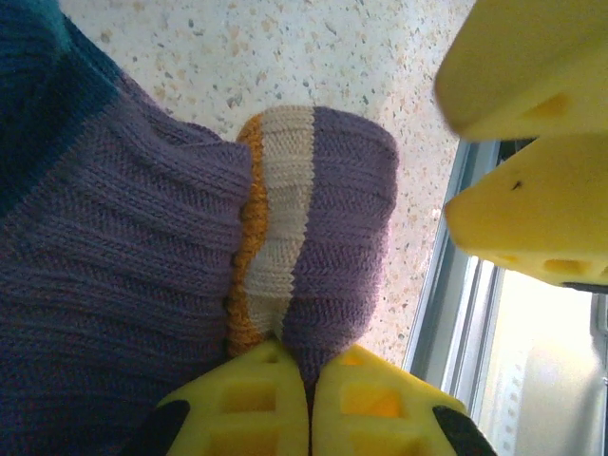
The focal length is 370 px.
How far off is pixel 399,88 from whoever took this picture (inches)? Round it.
7in from the camera.
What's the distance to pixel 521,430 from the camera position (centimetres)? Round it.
Close to 28cm.
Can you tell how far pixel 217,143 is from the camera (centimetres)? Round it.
Somewhere near 8cm.
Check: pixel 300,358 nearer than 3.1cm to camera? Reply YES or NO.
NO
